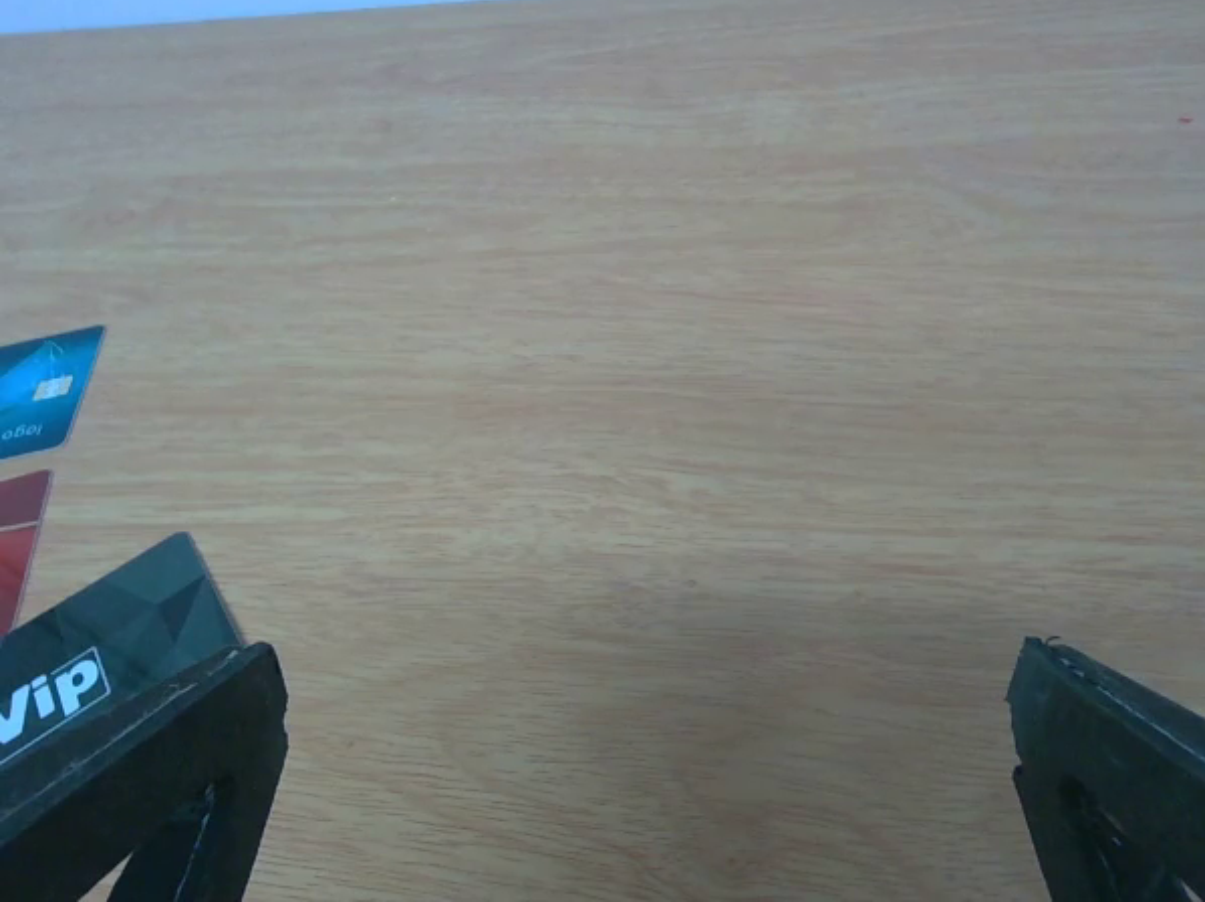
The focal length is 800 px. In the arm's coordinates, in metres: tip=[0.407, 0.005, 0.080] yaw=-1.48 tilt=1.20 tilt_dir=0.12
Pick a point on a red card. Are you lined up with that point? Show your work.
Red card: pixel (29, 500)
Spot straight below the gripper: (676, 844)
Gap right in the picture ≈ -0.175 m
Gap up in the picture ≈ 0.088 m
Picture right, in the arm's axes = (cos(yaw), sin(yaw)) = (cos(-1.48), sin(-1.48)) = (0.091, -0.996)
Picture up, in the arm's axes = (-sin(yaw), cos(yaw)) = (0.996, 0.091)
Move = gap right × picture right + gap up × picture up = -0.175 × (0.091, -0.996) + 0.088 × (0.996, 0.091) = (0.072, 0.182) m
Target = tip + move = (0.407, 0.005) + (0.072, 0.182) = (0.479, 0.187) m
Distance to move = √(0.072² + 0.182²) = 0.196 m
Lined up (within 0.02 m)? 0.196 ≥ 0.02, so no
